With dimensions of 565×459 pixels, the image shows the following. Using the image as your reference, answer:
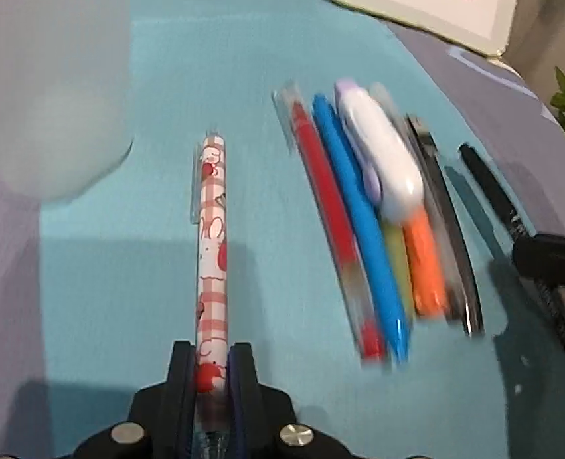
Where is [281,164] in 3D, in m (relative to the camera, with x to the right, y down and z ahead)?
(0.000, -0.029, 0.181)

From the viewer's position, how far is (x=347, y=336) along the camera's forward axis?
141 millimetres

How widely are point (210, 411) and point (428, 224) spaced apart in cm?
11.9

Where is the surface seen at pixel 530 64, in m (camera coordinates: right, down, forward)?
(0.558, -0.362, 0.721)

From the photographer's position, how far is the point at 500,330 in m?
0.16

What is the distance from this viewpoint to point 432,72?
275mm

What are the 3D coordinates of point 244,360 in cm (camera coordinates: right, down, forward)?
(-1.0, 3.6, 10.7)

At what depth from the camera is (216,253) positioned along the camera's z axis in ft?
0.46

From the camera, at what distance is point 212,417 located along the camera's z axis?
4.09 inches

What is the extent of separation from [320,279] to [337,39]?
19.1 cm

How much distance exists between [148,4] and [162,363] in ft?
0.79

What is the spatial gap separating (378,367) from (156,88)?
6.49 inches

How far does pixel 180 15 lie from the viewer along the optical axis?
9.46 inches

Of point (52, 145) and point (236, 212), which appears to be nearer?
point (52, 145)

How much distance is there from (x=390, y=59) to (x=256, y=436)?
0.870 feet

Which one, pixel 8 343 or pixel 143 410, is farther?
pixel 8 343

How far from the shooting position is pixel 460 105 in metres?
0.26

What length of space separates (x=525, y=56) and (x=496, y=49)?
578mm

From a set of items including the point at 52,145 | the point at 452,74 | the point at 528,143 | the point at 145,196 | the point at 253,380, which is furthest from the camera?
the point at 452,74

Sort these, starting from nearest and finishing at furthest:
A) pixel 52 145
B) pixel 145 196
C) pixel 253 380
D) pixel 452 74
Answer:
pixel 253 380, pixel 52 145, pixel 145 196, pixel 452 74

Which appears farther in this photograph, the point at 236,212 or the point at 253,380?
the point at 236,212

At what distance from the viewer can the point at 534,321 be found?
6.64 inches

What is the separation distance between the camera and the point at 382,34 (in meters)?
0.29
